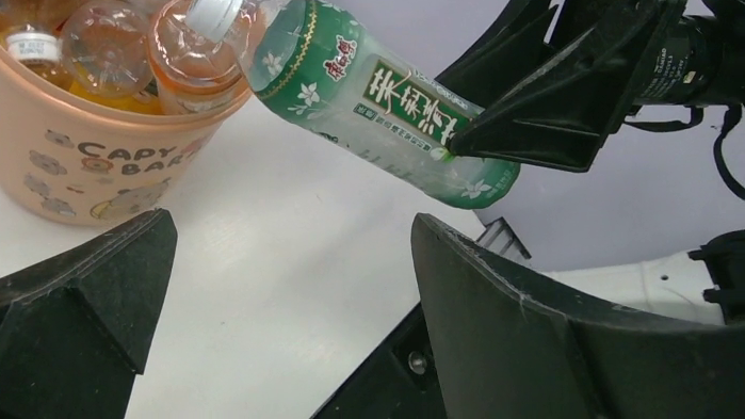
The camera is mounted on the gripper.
[request] How far left or right of the fingertips is the pale-orange bin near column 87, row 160? Answer in mm. A rough figure will do.
[reply] Around 167 mm to the left.
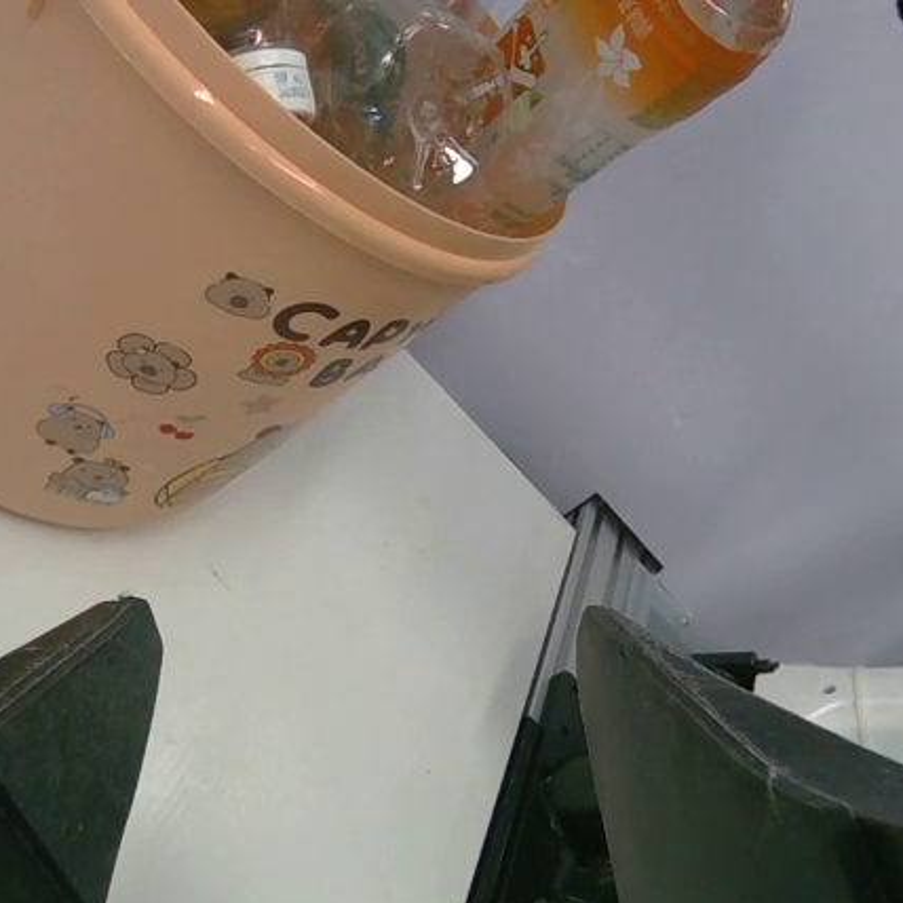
[request] How far left or right of the fingertips is the bin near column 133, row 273? Answer in mm. A rough figure will do.
[reply] Around 80 mm to the left.
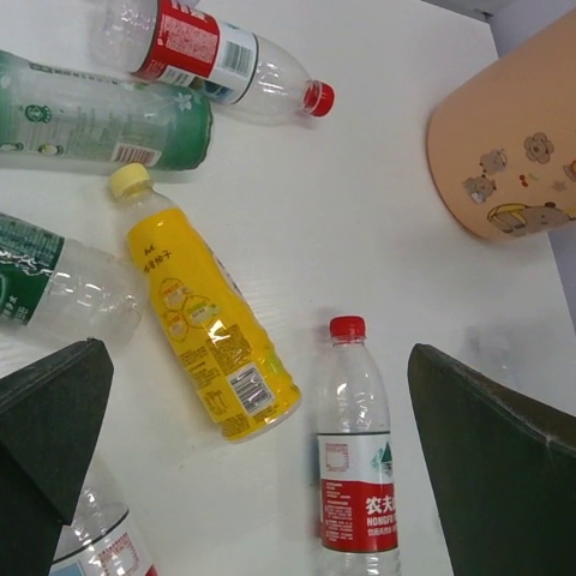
[request] How far left or right of the fingertips is the yellow bottle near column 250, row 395? Answer in mm. A rough figure will do.
[reply] Around 13 mm to the left.
